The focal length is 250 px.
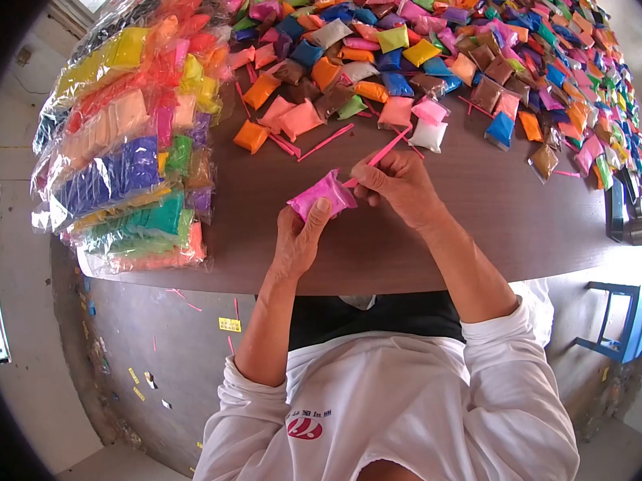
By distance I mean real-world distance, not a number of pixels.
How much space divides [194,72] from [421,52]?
0.39m

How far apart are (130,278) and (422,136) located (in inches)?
24.59

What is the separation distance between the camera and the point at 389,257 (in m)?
0.34

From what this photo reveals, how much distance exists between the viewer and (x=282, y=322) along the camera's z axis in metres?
0.33

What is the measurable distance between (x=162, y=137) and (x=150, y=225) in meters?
0.12

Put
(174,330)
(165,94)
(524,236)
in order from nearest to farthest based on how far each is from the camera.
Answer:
(165,94) → (524,236) → (174,330)

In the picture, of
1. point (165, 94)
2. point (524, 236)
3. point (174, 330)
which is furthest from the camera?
point (174, 330)

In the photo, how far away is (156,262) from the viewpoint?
36.2 centimetres

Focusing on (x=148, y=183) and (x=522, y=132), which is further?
(x=522, y=132)

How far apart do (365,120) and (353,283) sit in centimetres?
25.7

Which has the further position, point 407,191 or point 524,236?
point 524,236

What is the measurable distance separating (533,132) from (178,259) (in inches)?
26.07

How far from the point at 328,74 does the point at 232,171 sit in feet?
0.75

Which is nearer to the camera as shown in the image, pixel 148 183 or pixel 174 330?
pixel 148 183

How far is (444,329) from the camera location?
0.41 m

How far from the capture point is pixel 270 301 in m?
0.31

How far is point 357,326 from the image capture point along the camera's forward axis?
1.496ft

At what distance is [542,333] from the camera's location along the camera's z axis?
52.4cm

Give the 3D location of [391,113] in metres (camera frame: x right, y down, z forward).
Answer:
(0.105, -0.197, 0.334)

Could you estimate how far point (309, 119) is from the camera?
35.1 centimetres

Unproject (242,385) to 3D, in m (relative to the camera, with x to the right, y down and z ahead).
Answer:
(-0.117, 0.206, 0.296)

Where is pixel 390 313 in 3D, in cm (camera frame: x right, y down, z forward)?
(13.9, 15.0, 47.1)

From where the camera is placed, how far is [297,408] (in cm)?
27.6
